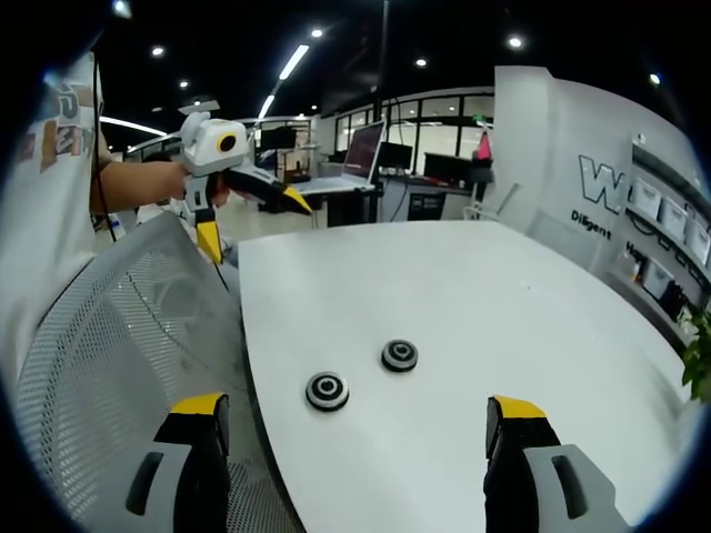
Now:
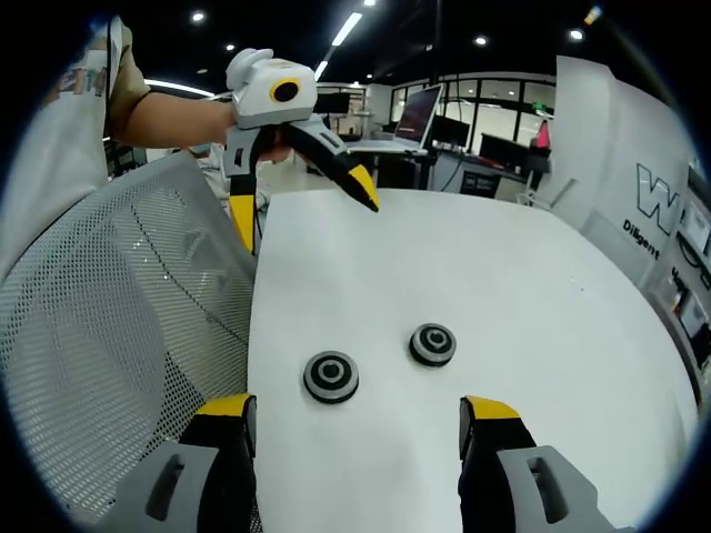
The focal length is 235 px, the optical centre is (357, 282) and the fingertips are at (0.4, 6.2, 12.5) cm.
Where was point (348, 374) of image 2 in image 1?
[340, 387]
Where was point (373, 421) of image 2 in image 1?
[365, 423]
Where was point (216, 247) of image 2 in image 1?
[198, 290]
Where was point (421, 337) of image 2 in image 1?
[389, 351]
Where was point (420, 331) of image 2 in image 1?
[388, 347]
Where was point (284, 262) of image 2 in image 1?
[264, 301]
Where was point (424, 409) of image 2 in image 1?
[402, 404]
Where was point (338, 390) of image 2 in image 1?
[334, 399]
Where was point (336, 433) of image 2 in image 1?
[338, 433]
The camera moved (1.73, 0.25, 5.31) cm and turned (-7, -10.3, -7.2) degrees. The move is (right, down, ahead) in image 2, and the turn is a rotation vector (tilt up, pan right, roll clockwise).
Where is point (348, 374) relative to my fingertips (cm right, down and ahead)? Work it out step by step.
Same point in image 1: (340, 387)
Lens distortion: too large to triangulate
Depth by eye ≈ 16.9 cm
Right of the camera ≈ -0.7 cm
Down from the camera ≈ 7.0 cm
From the fingertips = (right, down, depth) - fingertips = (-0.7, 7.0, 16.9) - (0.4, 6.2, 12.5) = (-1.1, 0.8, 4.4) cm
Between the fingers? no
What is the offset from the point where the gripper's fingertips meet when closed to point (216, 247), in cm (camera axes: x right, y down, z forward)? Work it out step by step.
Same point in image 1: (198, 290)
Lens distortion: too large to triangulate
Depth by eye ≈ 24.1 cm
Right of the camera ≈ -16.8 cm
Down from the camera ≈ -4.2 cm
From the fingertips = (right, down, depth) - fingertips = (-16.8, -4.2, 24.1) - (0.4, 6.2, 12.5) = (-17.2, -10.4, 11.6) cm
Between the fingers? no
